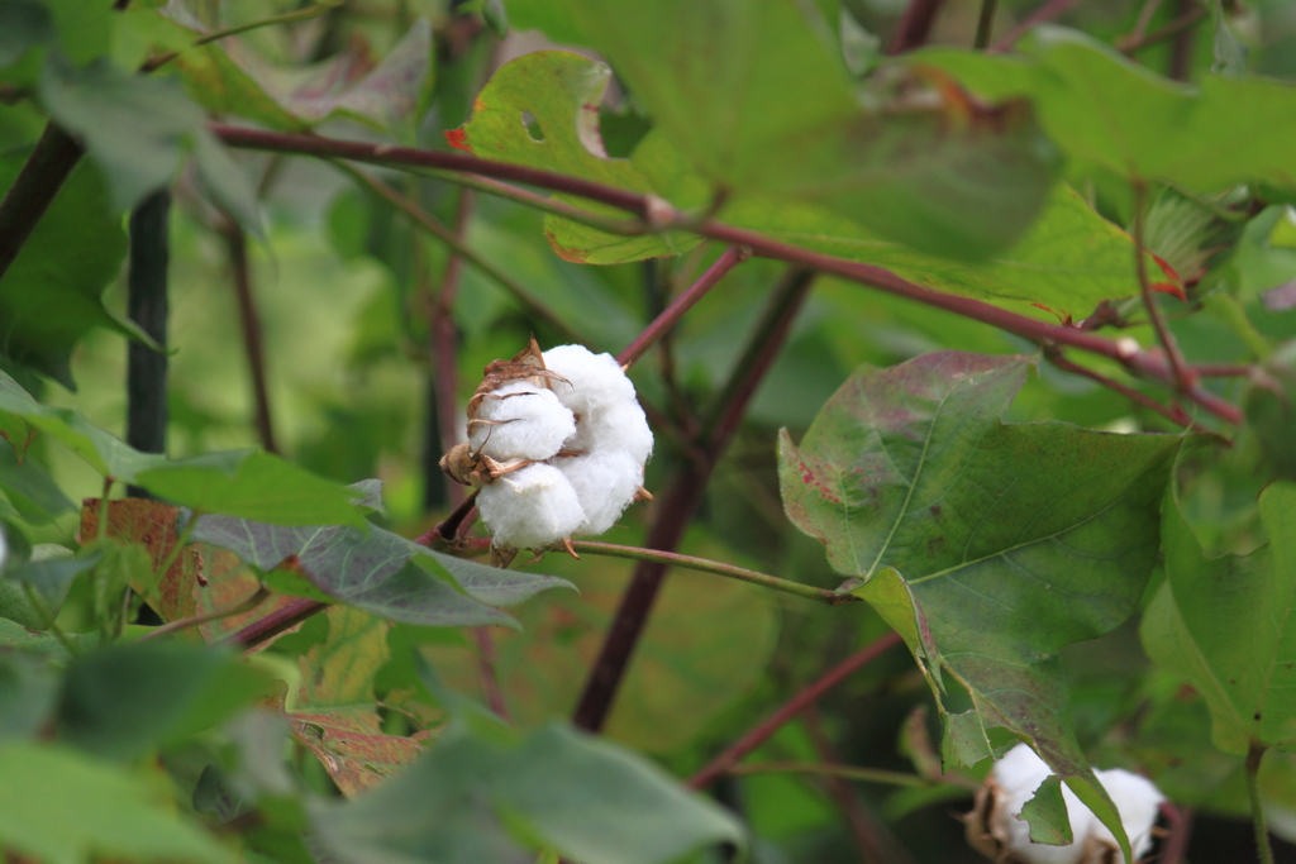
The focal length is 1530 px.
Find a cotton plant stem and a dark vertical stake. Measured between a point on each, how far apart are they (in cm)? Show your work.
Cotton plant stem: pixel (739, 233), depth ≈ 50.6 cm
Dark vertical stake: pixel (152, 324), depth ≈ 70.1 cm
Gap in the image plane ≈ 25.7 cm
Depth gap = 70.1 - 50.6 = 19.5 cm
Distance = √(gap in the image plane² + depth gap²) = √(25.7² + 19.5²) = 32.3 cm
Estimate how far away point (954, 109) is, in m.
0.456
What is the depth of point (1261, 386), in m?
0.492
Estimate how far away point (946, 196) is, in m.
0.452
